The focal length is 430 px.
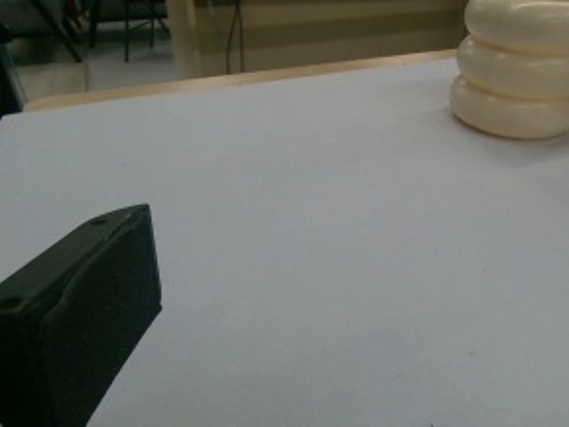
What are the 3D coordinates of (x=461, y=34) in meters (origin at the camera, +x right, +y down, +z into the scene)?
(0.799, -0.809, 1.852)

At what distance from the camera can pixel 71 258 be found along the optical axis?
70mm

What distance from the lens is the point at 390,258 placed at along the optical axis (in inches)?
8.42

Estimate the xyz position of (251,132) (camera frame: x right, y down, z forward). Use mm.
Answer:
(-26, -64, 344)

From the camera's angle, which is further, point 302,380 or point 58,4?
point 58,4

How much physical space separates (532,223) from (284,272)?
5.78 inches

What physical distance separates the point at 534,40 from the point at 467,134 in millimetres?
83

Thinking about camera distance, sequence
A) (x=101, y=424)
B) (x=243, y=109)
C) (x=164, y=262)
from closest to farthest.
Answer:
1. (x=101, y=424)
2. (x=164, y=262)
3. (x=243, y=109)

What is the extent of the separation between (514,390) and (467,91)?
249 mm

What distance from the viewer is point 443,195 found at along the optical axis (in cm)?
26.1

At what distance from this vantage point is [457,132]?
1.104 ft

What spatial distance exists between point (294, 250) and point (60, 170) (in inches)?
7.10

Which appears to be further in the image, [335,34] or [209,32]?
[335,34]

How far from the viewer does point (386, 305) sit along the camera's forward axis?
188mm

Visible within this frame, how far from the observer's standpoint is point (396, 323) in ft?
0.587

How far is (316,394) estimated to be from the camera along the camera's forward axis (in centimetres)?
15.4

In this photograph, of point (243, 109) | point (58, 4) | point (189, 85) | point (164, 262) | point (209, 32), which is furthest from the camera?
point (58, 4)

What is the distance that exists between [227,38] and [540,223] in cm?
150.6

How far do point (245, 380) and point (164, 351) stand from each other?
0.036 meters

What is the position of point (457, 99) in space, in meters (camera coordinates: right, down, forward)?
(0.142, -0.094, 0.338)

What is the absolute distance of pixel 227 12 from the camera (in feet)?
4.933

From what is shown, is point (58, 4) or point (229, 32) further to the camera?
point (58, 4)

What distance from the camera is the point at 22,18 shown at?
9.840 feet
